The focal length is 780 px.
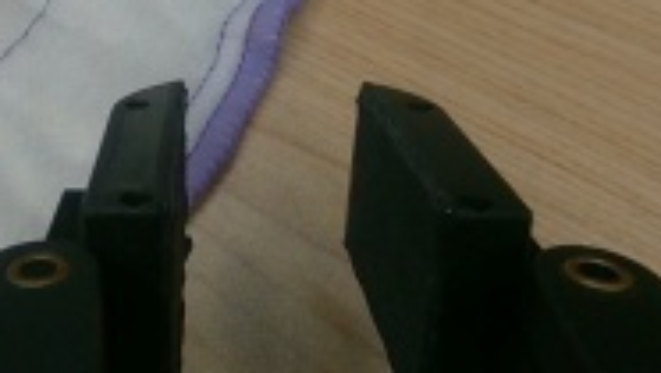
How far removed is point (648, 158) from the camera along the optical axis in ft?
0.489

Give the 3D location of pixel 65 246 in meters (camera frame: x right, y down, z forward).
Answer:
(-0.025, 0.006, 0.072)

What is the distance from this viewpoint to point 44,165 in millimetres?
128

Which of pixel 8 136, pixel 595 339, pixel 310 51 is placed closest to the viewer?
pixel 595 339

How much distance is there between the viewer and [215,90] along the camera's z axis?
141mm

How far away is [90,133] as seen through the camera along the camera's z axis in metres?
0.134

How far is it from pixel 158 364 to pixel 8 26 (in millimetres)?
91

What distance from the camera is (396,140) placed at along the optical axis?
87 millimetres

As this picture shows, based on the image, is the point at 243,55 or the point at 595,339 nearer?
the point at 595,339

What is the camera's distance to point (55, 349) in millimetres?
59

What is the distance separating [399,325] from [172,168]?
2.9 centimetres

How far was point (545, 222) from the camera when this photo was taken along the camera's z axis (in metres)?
0.140

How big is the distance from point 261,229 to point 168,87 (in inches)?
1.53

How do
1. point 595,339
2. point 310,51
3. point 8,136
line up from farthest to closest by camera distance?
point 310,51
point 8,136
point 595,339

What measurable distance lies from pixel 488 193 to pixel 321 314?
0.176ft

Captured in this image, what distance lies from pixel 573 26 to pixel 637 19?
1.4 cm

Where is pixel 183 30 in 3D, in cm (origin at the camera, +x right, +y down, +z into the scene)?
(-2.9, -3.1, 14.8)

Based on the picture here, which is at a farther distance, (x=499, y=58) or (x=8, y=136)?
(x=499, y=58)

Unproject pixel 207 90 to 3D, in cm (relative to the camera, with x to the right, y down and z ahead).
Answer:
(-2.3, -1.8, 14.1)

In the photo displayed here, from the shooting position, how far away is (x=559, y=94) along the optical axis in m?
0.153

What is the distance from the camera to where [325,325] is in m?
0.125

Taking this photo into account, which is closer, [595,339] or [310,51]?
[595,339]
